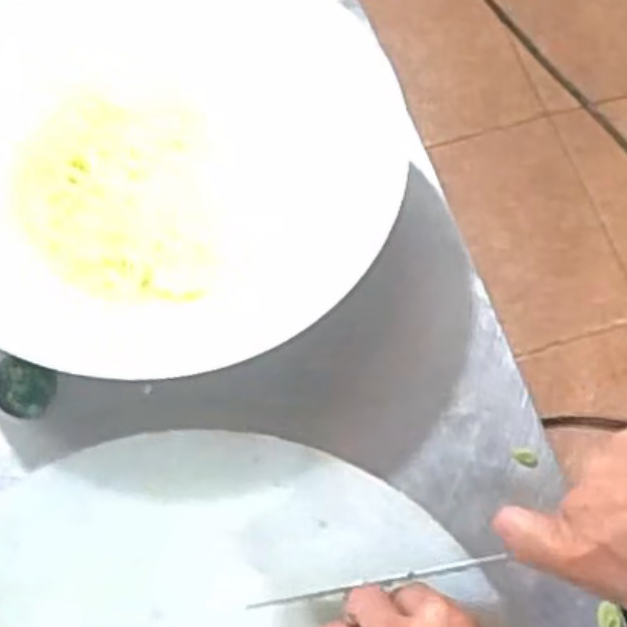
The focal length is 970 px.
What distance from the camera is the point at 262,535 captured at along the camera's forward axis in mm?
519

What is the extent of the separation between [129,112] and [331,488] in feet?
0.902

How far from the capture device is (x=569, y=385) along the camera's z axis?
1.468 meters

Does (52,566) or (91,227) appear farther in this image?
(91,227)

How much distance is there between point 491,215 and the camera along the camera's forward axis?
1.567 metres

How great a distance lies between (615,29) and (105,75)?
1.350 meters

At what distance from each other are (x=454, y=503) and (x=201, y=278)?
0.663 feet

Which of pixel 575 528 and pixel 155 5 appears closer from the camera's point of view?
pixel 575 528

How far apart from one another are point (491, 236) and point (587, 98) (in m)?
0.324

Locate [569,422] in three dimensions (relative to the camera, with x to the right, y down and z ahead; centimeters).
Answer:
(37.2, 15.8, 140.4)

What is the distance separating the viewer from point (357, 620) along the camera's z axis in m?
0.439

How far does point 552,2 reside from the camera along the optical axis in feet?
5.723

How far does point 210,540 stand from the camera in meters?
0.517

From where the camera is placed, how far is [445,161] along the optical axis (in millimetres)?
1610

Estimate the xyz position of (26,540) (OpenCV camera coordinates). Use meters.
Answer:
(-0.154, 0.122, 0.519)

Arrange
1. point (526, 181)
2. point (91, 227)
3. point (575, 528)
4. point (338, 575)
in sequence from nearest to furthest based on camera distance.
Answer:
point (575, 528) → point (338, 575) → point (91, 227) → point (526, 181)

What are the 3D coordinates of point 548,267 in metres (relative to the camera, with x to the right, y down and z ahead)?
(0.369, -0.072, 1.520)

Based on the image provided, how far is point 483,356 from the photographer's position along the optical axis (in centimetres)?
58.7

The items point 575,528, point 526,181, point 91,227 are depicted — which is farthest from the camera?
point 526,181

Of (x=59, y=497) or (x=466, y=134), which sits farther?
(x=466, y=134)

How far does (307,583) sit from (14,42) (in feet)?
1.238

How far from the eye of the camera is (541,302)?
150.7 cm

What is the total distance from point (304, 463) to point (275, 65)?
0.856ft
